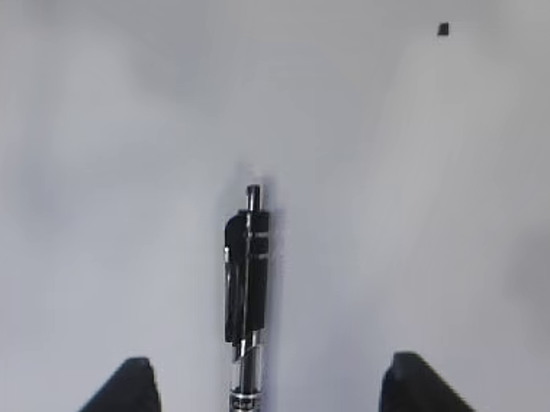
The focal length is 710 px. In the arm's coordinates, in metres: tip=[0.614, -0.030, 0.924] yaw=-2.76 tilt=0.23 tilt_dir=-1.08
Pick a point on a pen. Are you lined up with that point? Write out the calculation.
Pen: at (247, 370)
Where the gripper would land: (267, 225)
Error right in the picture ≈ -0.007 m
Error up in the picture ≈ -0.051 m
Picture right, in the arm's axes = (cos(yaw), sin(yaw)) = (cos(-2.76), sin(-2.76)) = (-0.928, -0.372)
Picture up, in the arm's axes = (-sin(yaw), cos(yaw)) = (0.372, -0.928)
Move = error right × picture right + error up × picture up = -0.007 × (-0.928, -0.372) + (-0.051) × (0.372, -0.928) = (-0.012, 0.050) m
Goal = tip + move = (0.614, -0.030) + (-0.012, 0.050) = (0.602, 0.020) m
Distance to move = √((-0.012)² + 0.050²) = 0.051 m
Lined up (within 0.02 m)? 0.051 ≥ 0.02, so no
